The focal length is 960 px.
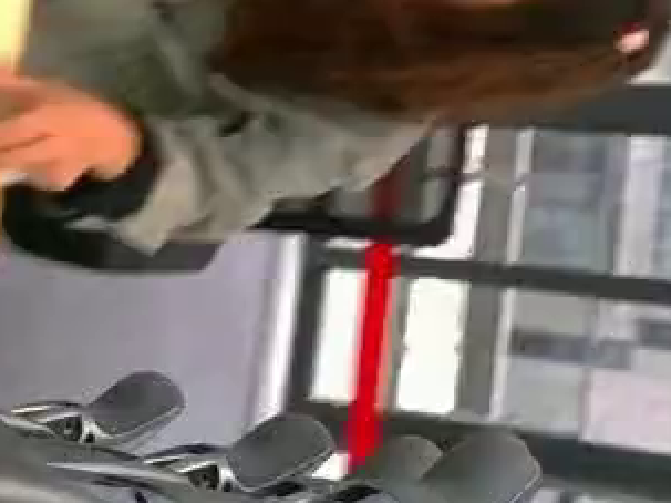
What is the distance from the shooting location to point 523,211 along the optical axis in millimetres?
2232

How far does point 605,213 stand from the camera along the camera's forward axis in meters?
2.171

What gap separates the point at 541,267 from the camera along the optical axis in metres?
2.231

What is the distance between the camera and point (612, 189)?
2162 millimetres

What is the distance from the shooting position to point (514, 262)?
7.391 ft

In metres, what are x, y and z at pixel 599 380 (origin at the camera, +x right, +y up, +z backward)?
(0.595, -0.290, -2.229)

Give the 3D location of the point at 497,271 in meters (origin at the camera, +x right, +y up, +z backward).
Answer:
(0.374, -0.044, -2.271)

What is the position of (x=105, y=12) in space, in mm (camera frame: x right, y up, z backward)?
(-253, 263, -1031)

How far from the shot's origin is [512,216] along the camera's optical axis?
2241 mm

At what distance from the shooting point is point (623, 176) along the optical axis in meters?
2.153

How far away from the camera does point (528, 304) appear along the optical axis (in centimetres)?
226.5

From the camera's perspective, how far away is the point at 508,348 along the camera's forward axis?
7.515 ft
